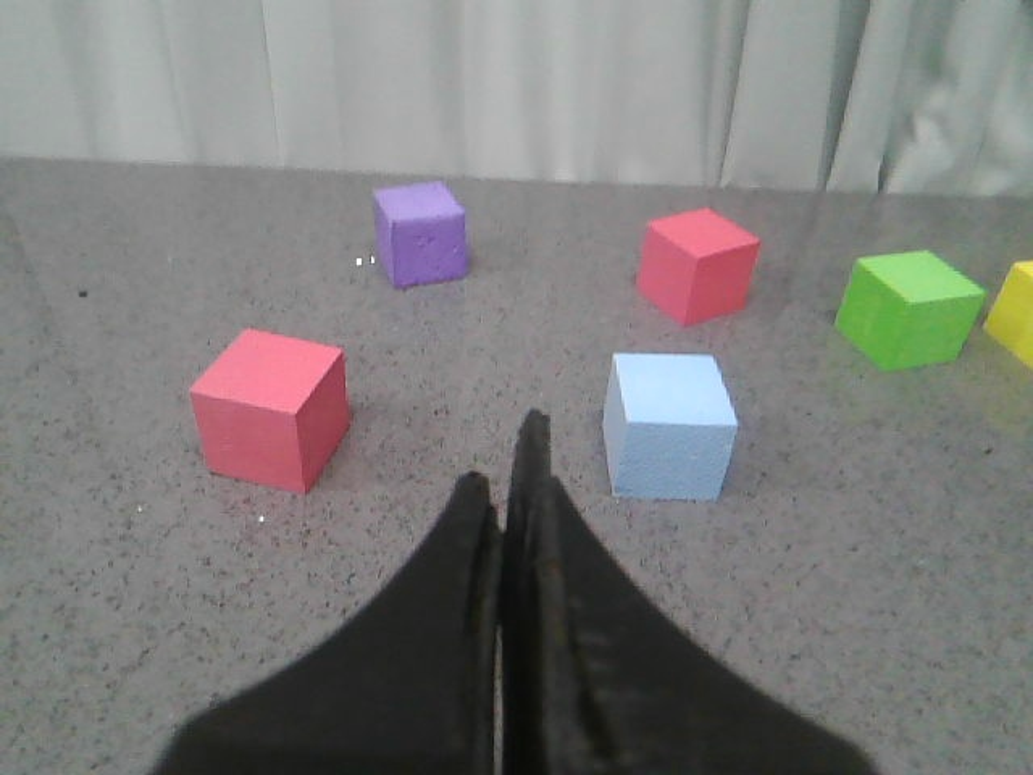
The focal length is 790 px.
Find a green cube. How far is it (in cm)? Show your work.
Position in the image: (909, 310)
Edge pixels: (850, 281), (964, 341)
Span in pixels = √((964 − 850)² + (341 − 281)²) = 129 px
Actual span ≈ 8.7 cm
Depth = focal length × actual span / span in pixels = 790 × 8.7 / 129 = 53.3 cm
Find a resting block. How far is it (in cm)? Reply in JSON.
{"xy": [698, 257], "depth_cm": 55.9}
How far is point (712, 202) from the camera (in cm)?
77.8
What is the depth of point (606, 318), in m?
0.598
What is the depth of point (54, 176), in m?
0.761
